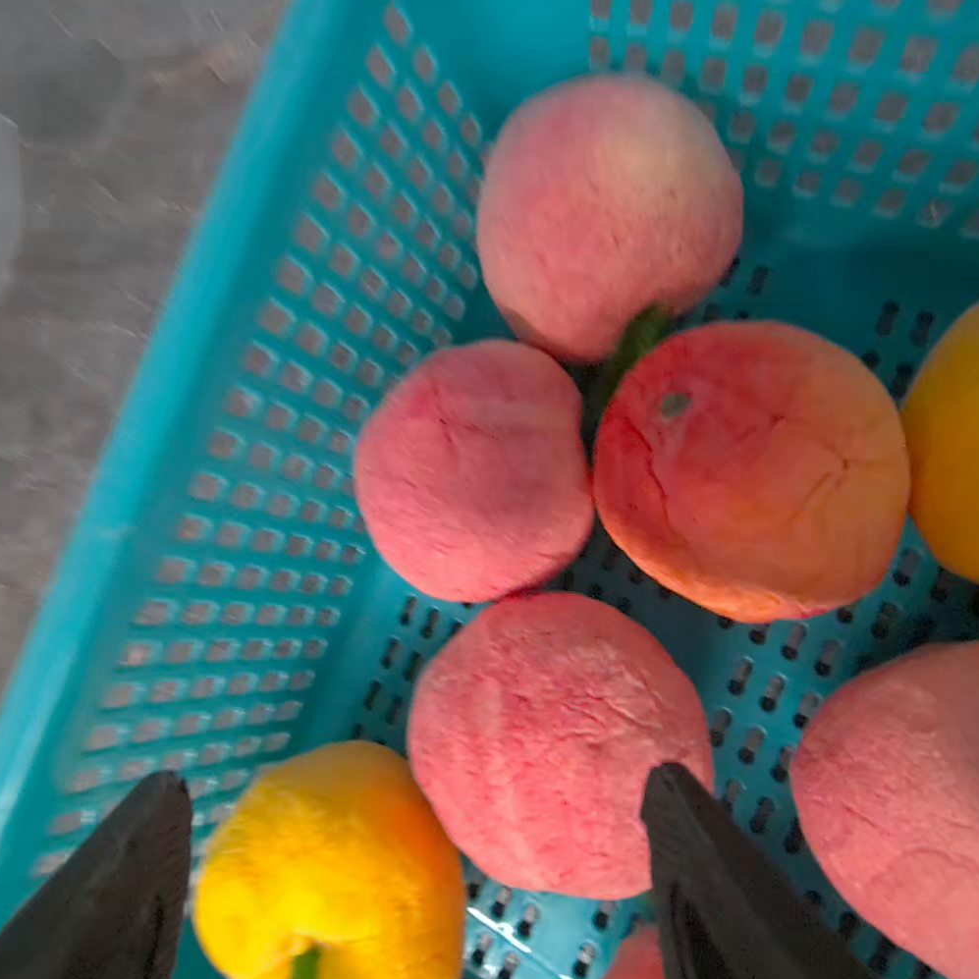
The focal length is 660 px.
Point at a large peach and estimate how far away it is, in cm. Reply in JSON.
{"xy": [468, 457], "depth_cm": 16.1}
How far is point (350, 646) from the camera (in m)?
0.231
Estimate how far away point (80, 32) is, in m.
0.331
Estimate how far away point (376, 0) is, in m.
0.159
